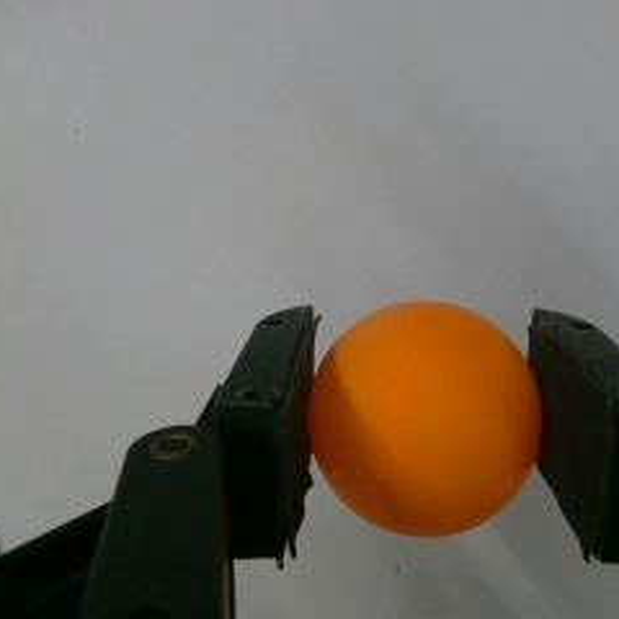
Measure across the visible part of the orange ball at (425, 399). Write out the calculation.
True size ≈ 3.6 cm
Edge pixels: (425, 303), (425, 535)
Size in the image = 535 − 303 = 232 px
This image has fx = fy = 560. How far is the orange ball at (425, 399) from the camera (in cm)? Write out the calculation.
Depth = focal length × true size / size in the image = 560 × 3.6 / 232 = 8.7 cm
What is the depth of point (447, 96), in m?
0.204
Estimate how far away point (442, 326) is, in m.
0.091
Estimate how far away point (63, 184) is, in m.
0.197
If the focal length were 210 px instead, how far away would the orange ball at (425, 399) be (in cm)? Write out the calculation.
Depth = focal length × true size / size in the image = 210 × 3.6 / 232 = 3.3 cm
